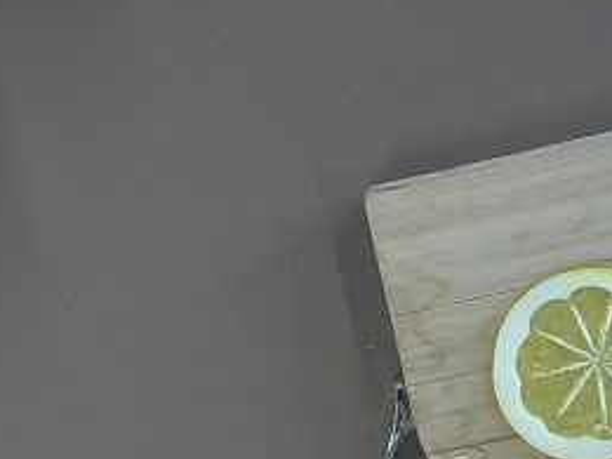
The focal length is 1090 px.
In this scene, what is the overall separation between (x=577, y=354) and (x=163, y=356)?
133mm

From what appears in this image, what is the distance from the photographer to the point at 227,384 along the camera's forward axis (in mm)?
359

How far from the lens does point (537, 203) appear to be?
33.0 centimetres

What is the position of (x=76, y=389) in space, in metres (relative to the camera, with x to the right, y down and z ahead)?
(-0.075, 0.053, 0.364)

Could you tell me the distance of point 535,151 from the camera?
0.331 meters

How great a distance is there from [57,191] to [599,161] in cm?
17.3

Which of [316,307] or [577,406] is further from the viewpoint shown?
[316,307]

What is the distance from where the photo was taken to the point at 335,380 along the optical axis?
35.5cm

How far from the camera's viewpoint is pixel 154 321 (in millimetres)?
360

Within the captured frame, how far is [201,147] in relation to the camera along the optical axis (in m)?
0.357

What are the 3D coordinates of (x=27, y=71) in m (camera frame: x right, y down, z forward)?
(-0.090, -0.051, 0.361)

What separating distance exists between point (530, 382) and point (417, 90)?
0.099m

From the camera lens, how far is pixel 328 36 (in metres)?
0.351

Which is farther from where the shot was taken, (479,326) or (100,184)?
(100,184)

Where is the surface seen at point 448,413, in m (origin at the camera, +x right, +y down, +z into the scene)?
(0.044, 0.057, 0.335)

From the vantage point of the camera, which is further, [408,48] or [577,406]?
[408,48]

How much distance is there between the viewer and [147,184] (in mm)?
359

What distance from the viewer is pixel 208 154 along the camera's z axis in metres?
0.357

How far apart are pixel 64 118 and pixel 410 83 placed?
11.3cm

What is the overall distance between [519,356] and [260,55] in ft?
0.413

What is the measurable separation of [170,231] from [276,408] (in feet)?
0.220
